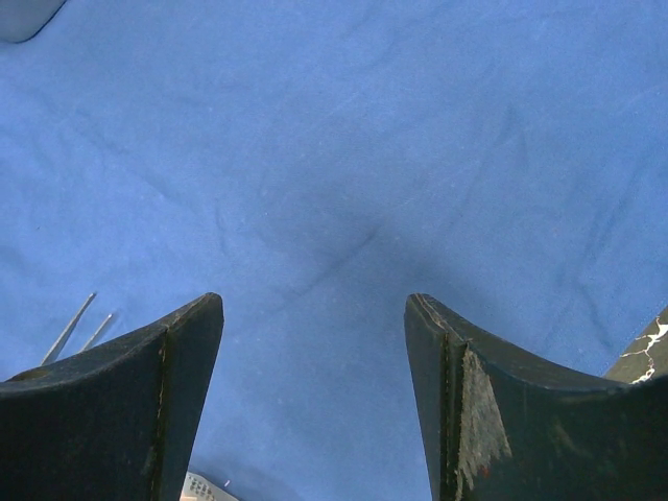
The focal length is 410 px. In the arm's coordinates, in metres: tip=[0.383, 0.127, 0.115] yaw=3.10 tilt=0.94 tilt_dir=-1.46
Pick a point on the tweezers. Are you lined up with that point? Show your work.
Tweezers: at (61, 341)
Spot straight below the gripper: (347, 290)
Offset right in the picture ≈ -0.192 m
Offset up in the picture ≈ -0.036 m
Picture right, in the arm's axes = (cos(yaw), sin(yaw)) = (cos(3.10), sin(3.10)) = (-0.999, 0.042)
Picture up, in the arm's axes = (-sin(yaw), cos(yaw)) = (-0.042, -0.999)
Move = offset right * picture right + offset up * picture up = -0.192 * (-0.999, 0.042) + (-0.036) * (-0.042, -0.999) = (0.193, 0.028) m
Target = tip + move = (0.383, 0.127) + (0.193, 0.028) = (0.576, 0.155) m
Distance to move = sqrt(0.193^2 + 0.028^2) = 0.195 m
Lined up (within 0.02 m)? 0.195 >= 0.02, so no
